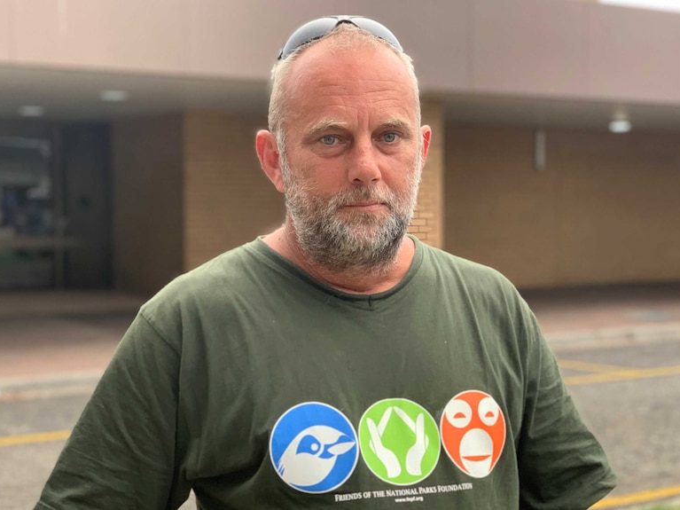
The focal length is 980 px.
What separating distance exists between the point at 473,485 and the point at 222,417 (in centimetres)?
46

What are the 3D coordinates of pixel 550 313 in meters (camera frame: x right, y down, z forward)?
(3.12, 0.87, 14.46)

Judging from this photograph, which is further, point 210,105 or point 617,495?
point 210,105

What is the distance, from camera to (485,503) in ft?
5.68

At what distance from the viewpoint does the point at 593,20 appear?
12.5 meters

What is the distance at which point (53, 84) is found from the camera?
1129 cm

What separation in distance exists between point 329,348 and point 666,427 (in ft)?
21.3

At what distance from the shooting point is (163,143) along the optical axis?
589 inches

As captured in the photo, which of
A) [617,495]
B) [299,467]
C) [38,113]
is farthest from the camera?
[38,113]

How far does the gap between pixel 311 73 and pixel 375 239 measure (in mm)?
314

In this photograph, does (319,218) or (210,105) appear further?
(210,105)

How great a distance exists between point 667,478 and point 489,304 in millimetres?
4730

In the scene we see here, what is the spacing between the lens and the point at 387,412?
5.55 ft

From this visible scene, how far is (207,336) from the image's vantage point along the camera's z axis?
1.67 metres

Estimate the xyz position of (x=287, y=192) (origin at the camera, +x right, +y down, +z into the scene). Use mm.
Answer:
(-96, -115, 1784)

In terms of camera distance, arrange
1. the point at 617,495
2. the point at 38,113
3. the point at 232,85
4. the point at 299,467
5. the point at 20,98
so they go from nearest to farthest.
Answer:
1. the point at 299,467
2. the point at 617,495
3. the point at 232,85
4. the point at 20,98
5. the point at 38,113

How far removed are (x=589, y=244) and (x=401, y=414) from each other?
1786 cm

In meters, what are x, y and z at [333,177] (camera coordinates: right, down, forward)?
(-0.01, -0.13, 1.71)

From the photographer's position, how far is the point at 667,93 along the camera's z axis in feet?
43.6

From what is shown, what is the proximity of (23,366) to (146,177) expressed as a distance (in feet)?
20.8

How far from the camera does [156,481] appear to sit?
5.49 ft

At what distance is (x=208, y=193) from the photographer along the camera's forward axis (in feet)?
46.8
